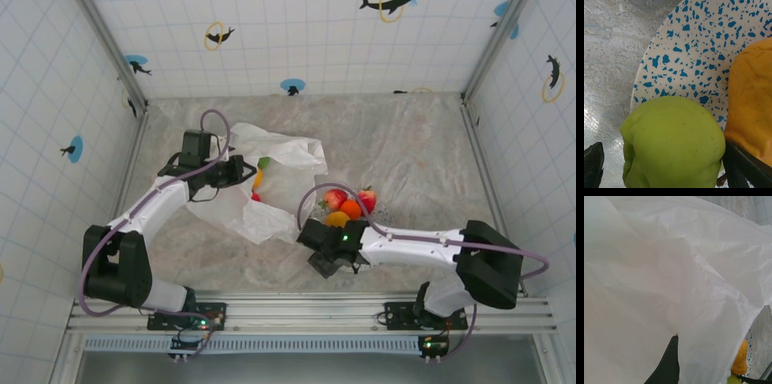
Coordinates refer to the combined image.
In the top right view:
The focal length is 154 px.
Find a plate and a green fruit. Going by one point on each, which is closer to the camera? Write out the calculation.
Plate: at (690, 47), depth ≈ 12.2 cm
Green fruit: at (672, 145), depth ≈ 7.1 cm
Depths: 7.1 < 12.2
Answer: green fruit
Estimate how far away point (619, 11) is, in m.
0.12
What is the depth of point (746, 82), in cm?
9.2
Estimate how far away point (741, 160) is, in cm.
7.2
